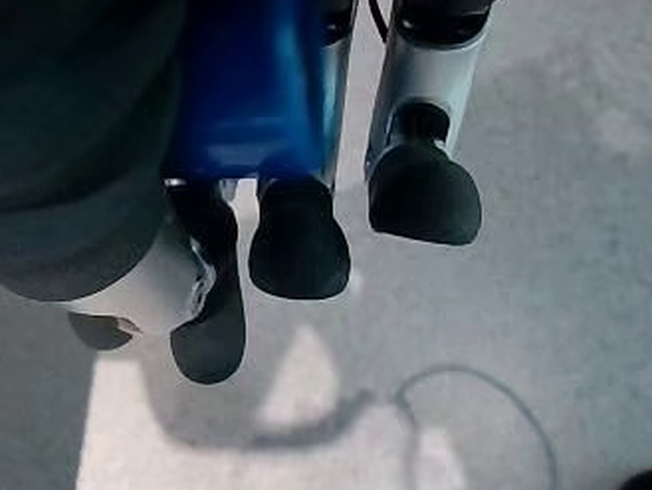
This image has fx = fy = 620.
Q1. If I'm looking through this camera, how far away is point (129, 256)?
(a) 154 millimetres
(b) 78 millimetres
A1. (b)

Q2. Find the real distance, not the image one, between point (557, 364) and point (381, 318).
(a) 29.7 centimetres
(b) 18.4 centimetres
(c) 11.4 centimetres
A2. (c)

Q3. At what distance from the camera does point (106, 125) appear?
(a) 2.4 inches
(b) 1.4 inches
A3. (a)

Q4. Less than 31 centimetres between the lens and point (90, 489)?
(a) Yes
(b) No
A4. (b)

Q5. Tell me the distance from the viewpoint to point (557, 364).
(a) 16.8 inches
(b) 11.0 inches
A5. (a)

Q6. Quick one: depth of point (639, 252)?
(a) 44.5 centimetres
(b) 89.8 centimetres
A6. (a)

